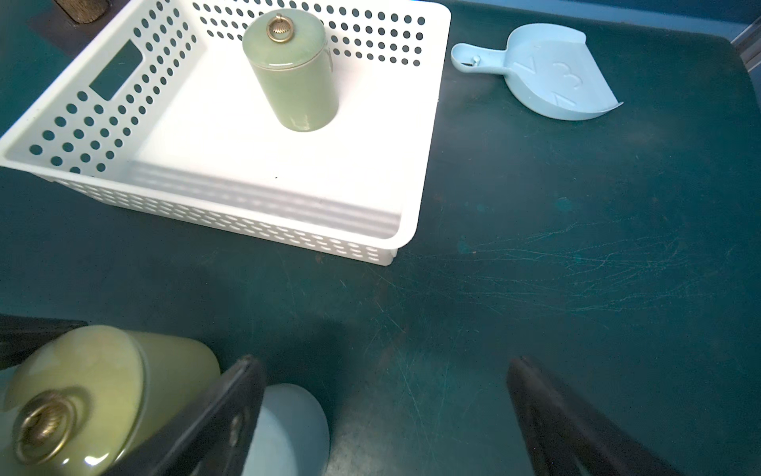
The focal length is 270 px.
distance from fingertips to the dustpan - 42.7 cm
the yellow canister forward distance from tips along the gripper's pointing direction - 2.8 cm
fingertip plane to the white perforated basket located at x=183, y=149 - 25.1 cm
sideways and up-down fingertip shift to the yellow canister - left 14.8 cm, down 4.2 cm
gripper aim correction toward the white perforated basket - left 23.6 cm, up 2.4 cm
